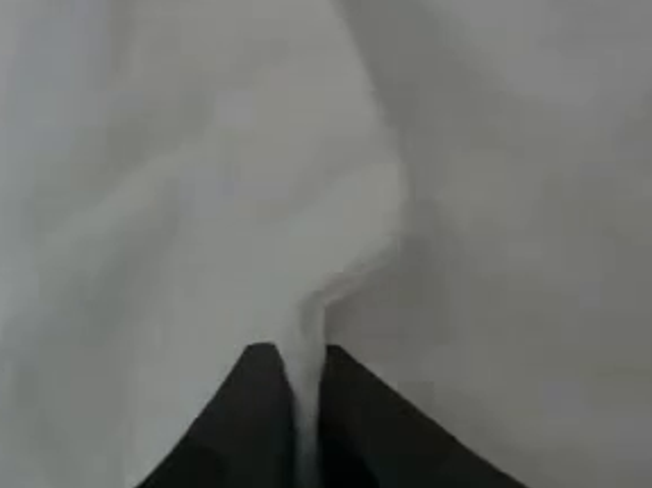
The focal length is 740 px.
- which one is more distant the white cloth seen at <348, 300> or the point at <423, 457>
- the white cloth seen at <348, 300>
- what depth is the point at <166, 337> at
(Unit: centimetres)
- 16.6 cm
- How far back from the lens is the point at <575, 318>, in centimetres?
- 13.9 cm
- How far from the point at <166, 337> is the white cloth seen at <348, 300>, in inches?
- 1.8 in
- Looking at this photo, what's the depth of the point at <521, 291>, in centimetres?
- 14.4 cm
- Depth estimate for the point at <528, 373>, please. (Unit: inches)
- 5.5 in
